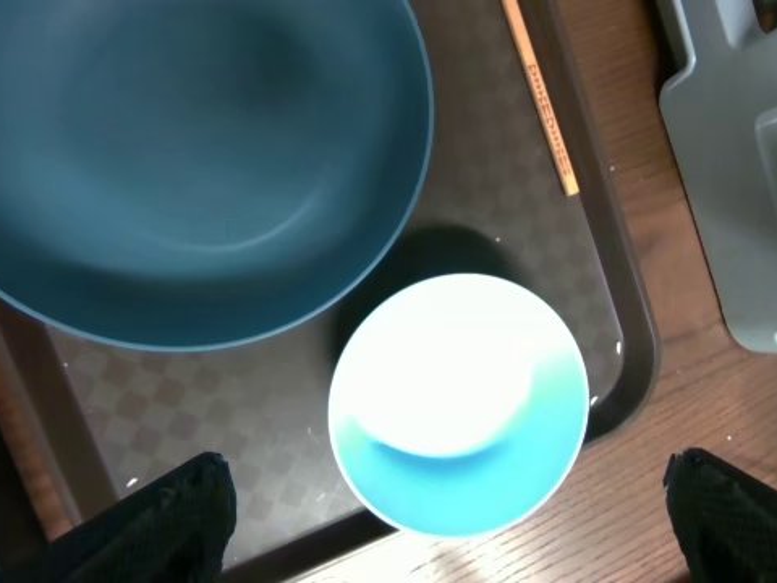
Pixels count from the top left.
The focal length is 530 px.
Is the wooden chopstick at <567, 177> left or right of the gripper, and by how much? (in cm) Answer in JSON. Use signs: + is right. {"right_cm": 6.6}
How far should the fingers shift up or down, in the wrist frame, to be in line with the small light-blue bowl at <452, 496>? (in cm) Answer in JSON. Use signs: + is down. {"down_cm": 13.2}
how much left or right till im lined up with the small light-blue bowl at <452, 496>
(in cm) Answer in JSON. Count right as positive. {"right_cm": 0.3}
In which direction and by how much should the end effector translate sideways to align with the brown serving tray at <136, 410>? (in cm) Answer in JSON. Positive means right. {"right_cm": -14.6}
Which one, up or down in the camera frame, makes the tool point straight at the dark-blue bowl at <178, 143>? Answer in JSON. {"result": "up"}
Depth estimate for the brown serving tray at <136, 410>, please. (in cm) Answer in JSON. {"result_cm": 24.6}
